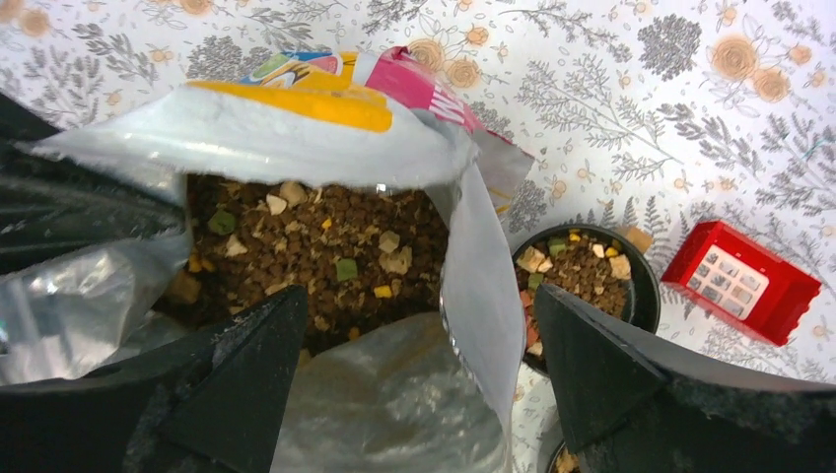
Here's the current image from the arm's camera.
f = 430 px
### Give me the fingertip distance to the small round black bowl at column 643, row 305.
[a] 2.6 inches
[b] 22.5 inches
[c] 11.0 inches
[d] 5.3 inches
c

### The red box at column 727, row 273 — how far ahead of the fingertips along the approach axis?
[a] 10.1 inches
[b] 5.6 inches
b

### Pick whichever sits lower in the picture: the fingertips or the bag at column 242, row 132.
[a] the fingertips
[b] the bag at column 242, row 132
a

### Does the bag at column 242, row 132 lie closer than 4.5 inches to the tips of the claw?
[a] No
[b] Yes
b

